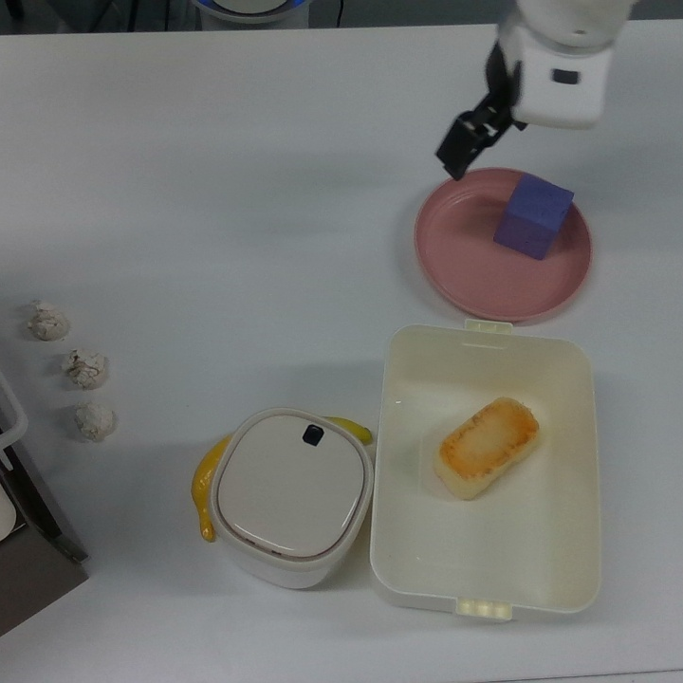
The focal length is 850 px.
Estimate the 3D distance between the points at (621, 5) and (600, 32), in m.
0.029
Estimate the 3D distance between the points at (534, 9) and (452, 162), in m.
0.174
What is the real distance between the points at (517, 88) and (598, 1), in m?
0.084
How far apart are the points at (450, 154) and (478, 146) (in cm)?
2.7
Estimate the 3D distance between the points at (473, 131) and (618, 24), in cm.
14.8
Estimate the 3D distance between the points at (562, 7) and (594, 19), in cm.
2.5
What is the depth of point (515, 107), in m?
0.647
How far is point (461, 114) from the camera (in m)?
0.731
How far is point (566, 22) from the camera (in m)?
0.610
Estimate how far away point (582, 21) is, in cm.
60.6
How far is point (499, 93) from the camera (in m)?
0.715
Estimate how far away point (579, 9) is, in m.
0.595
